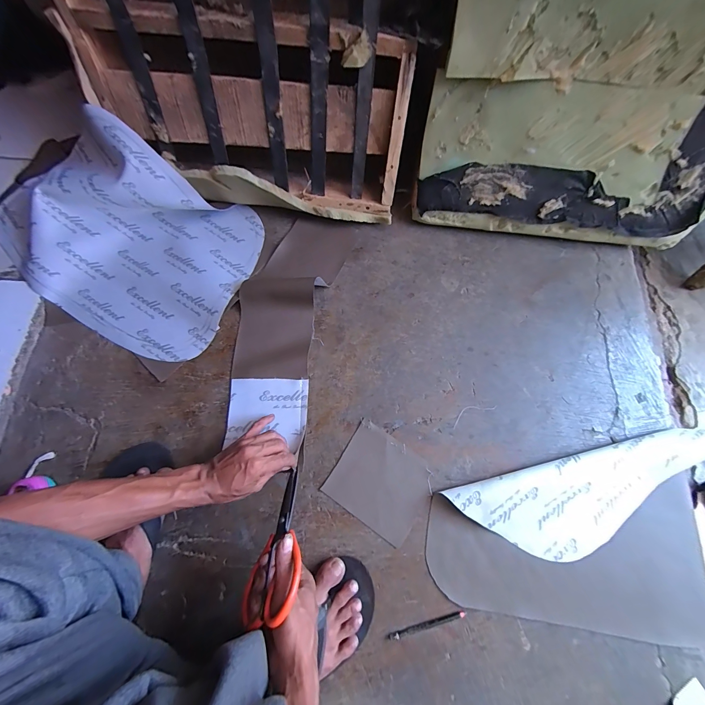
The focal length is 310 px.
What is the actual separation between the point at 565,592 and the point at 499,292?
52.6 cm

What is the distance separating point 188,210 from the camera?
2.121 ft

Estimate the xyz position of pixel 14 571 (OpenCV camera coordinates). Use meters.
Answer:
(-0.213, 0.138, 0.195)

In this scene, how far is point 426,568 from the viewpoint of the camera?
493mm

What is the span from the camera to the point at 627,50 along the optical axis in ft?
1.48

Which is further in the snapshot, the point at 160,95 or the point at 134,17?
the point at 160,95

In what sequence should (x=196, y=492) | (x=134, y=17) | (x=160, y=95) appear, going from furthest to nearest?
1. (x=160, y=95)
2. (x=134, y=17)
3. (x=196, y=492)

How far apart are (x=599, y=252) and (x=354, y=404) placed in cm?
62.6

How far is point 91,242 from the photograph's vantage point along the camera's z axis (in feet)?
2.05

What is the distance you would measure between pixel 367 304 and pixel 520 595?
0.55m

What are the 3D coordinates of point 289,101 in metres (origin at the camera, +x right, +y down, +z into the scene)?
(-0.110, -0.437, 0.538)

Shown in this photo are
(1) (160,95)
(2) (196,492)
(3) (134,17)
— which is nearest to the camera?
(2) (196,492)

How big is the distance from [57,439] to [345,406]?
0.50 metres

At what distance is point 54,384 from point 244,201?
0.50 meters

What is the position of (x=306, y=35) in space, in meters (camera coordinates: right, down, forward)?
(-0.071, -0.490, 0.478)

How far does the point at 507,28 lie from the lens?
0.44 m

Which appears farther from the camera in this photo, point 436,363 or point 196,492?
point 436,363

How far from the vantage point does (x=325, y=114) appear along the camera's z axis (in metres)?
0.55

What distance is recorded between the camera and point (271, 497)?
51.6 cm

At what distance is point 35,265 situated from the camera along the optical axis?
0.59m

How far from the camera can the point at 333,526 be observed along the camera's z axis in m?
0.51

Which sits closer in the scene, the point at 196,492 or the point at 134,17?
the point at 196,492

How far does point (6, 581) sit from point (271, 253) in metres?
0.58
